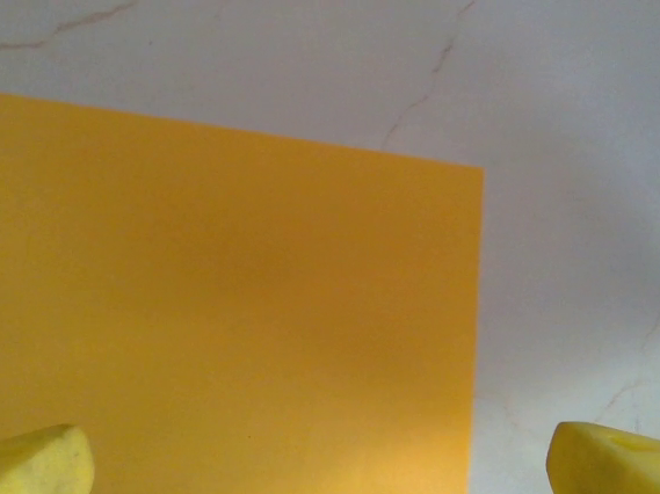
[INFO] the paper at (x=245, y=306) left/right of gripper: Left.
[INFO] the paper forward separation from the jaw tips along the gripper's pointing direction: 74 mm.
